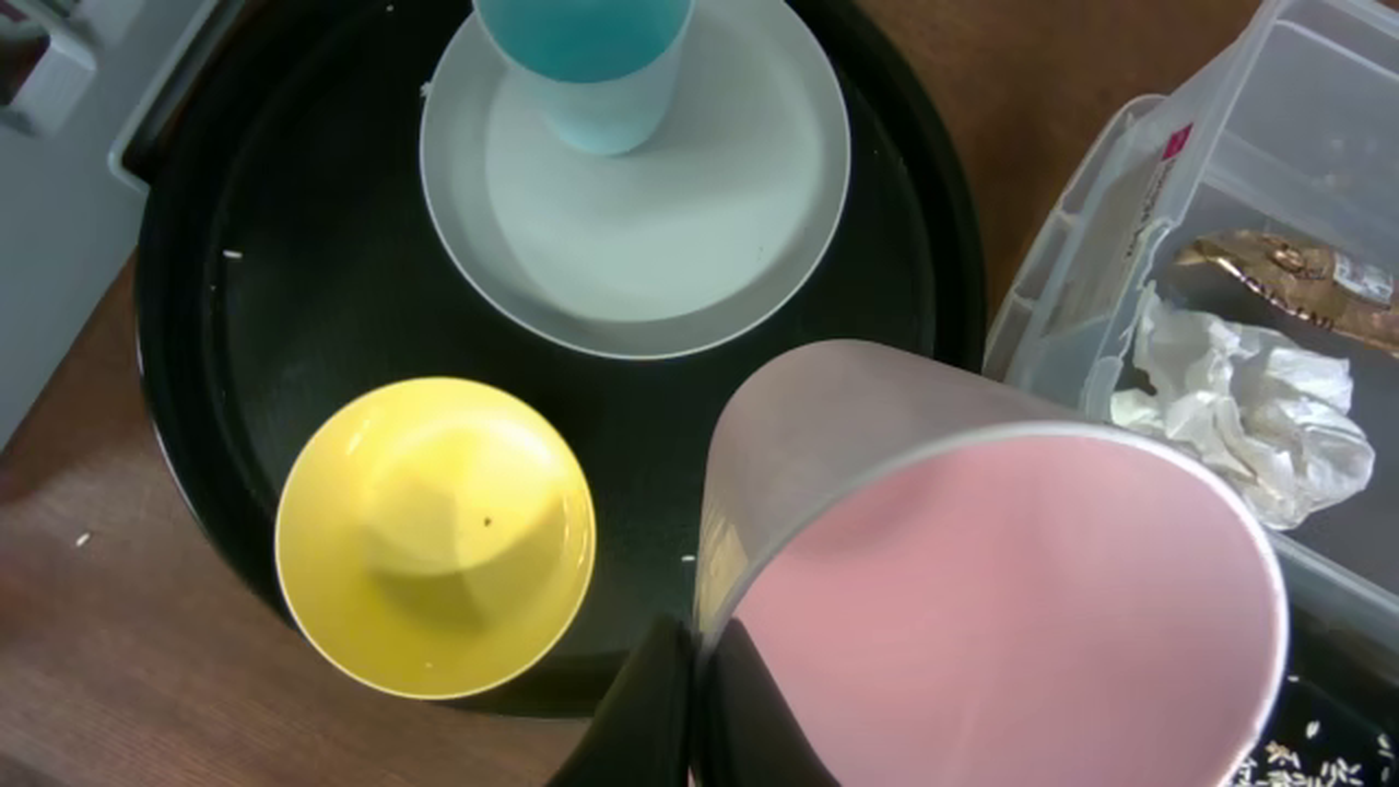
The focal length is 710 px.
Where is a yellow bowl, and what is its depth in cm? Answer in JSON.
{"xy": [433, 514], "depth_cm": 30.9}
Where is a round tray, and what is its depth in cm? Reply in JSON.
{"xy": [309, 304], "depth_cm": 31.9}
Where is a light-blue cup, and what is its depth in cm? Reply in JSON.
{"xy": [591, 51], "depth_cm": 24.2}
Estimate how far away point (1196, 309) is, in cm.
33.5
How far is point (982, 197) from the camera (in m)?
0.342
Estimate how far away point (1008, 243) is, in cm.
34.0
